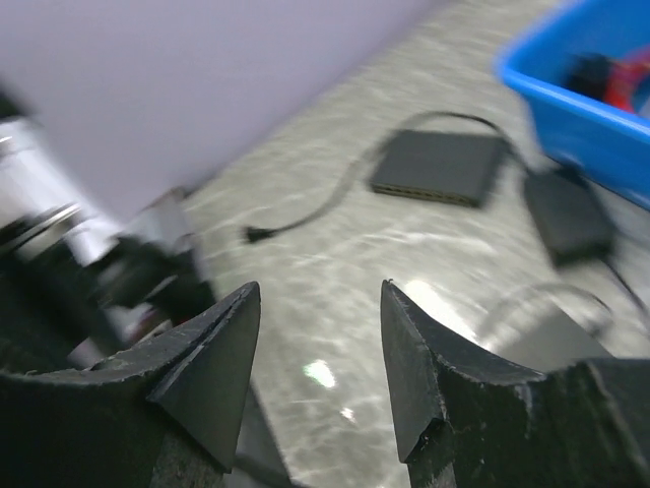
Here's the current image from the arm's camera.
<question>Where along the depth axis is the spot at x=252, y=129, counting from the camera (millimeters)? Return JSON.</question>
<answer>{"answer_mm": 783}</answer>
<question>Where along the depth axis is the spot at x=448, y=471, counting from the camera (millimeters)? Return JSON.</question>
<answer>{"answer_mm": 69}</answer>
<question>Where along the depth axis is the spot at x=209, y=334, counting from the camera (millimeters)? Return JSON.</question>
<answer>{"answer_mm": 93}</answer>
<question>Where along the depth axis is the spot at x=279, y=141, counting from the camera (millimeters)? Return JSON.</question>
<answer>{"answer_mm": 732}</answer>
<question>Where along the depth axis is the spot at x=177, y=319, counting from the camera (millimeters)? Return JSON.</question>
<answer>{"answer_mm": 554}</answer>
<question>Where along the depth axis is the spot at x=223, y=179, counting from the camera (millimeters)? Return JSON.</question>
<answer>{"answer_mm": 739}</answer>
